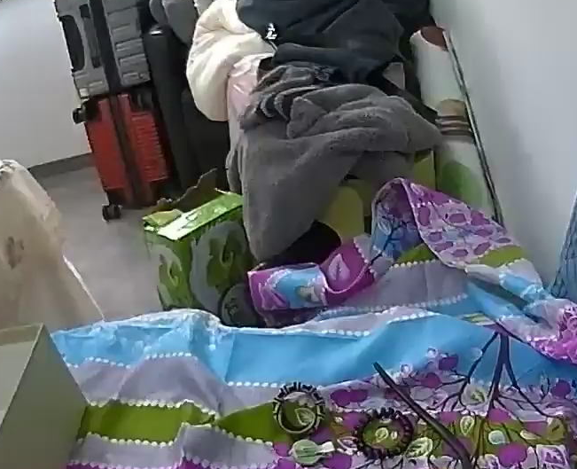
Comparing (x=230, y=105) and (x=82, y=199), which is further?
(x=82, y=199)

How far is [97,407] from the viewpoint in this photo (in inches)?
19.91

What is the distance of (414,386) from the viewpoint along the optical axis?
0.488 metres

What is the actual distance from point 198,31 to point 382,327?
1.138 metres

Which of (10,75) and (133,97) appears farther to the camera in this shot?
(10,75)

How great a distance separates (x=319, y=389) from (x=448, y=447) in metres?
0.127

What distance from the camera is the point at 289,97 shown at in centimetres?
85.2

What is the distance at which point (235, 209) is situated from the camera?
1023 mm

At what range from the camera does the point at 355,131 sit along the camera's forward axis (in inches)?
30.07

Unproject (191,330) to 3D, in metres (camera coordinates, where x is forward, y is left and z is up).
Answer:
(0.570, 0.104, -0.100)

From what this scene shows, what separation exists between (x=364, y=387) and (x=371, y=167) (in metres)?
0.391

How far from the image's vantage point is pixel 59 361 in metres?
0.474

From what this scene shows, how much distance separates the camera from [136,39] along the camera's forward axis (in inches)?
62.61

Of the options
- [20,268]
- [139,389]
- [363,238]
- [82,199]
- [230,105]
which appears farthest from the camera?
[82,199]

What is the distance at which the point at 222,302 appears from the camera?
1.050 m

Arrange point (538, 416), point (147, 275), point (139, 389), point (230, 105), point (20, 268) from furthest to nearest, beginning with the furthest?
point (147, 275) → point (230, 105) → point (20, 268) → point (139, 389) → point (538, 416)

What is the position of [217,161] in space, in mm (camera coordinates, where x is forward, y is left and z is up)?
(1694, 221, 232)

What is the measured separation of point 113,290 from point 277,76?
2.727 feet

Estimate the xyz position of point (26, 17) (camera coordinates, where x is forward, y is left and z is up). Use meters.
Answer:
(2.055, 1.126, 0.999)

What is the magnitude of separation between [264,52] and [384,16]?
27.2 cm

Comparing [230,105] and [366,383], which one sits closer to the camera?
[366,383]

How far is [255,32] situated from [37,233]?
0.625m

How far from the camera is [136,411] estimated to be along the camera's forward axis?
49.6 cm
